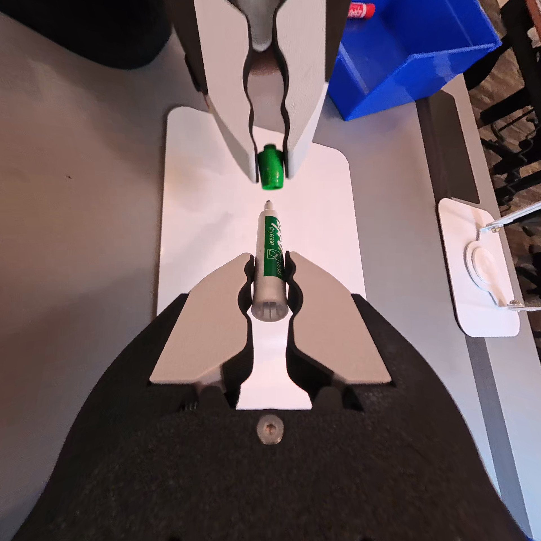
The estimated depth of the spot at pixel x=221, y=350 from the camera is 0.071 m.
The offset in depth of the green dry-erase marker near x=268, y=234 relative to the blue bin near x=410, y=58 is -0.099 m.
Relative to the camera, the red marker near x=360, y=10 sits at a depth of 0.385 m.
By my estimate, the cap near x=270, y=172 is 0.151 m from the camera.
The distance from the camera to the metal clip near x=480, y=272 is 0.366 m.
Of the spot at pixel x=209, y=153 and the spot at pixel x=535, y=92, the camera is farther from the spot at pixel x=535, y=92.
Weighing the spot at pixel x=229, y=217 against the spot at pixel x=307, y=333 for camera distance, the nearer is the spot at pixel x=307, y=333.
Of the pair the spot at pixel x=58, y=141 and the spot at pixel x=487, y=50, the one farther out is the spot at pixel x=487, y=50.
